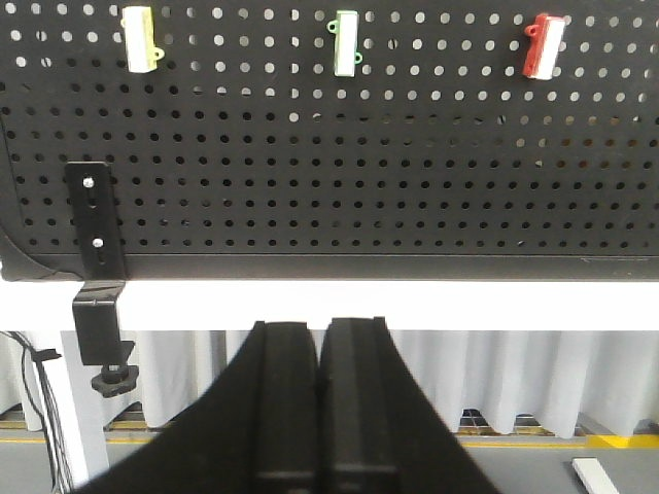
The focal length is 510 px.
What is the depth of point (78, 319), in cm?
36.8
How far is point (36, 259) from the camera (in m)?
0.386
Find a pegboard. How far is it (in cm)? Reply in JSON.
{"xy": [438, 164], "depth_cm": 36.4}
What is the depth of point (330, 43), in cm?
33.0
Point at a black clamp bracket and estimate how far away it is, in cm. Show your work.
Pixel: (104, 349)
Edges: (83, 163), (112, 396)
Size in the image = √((112 - 83)² + (396 - 163)²) = 235 px
Real size ≈ 18.2 cm
Distance from the camera = focal length · real size / size in the image = 510 · 18.2 / 235 = 39.5 cm
